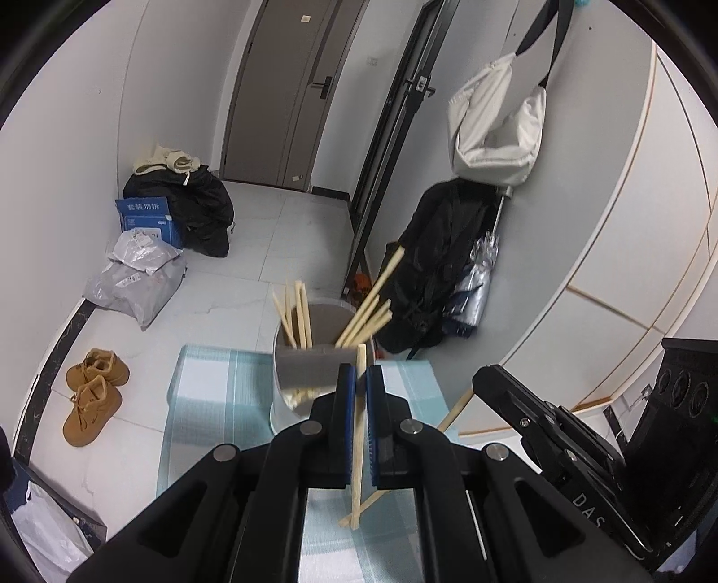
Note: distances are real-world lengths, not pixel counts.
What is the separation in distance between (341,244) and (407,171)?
0.764m

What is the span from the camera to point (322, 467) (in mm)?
66

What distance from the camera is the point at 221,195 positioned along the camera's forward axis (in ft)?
3.641

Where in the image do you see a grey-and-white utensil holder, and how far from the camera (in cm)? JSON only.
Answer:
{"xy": [305, 376], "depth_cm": 29.1}

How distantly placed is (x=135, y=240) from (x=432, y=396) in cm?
123.0

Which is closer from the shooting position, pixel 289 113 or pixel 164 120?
pixel 164 120

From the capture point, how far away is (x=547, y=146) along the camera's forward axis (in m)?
0.381

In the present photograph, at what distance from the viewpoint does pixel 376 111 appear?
1.923 m

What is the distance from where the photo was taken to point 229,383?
369mm

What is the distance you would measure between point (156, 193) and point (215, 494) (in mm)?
1254

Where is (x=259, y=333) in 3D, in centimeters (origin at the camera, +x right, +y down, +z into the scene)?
(-37.7, 10.4, 100.0)

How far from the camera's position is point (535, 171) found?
0.421m

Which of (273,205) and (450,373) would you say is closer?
(450,373)

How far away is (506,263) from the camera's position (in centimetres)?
50.6

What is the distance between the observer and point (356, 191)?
2228mm

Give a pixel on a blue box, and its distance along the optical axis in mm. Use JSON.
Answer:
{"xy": [148, 220], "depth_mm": 921}

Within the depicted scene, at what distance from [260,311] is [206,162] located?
171.3cm

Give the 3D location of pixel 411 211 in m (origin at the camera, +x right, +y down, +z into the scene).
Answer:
(0.204, -0.364, 1.010)

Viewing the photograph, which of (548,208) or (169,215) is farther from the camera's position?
(169,215)

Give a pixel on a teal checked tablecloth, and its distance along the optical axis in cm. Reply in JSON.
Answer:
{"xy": [210, 395], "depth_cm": 34.3}
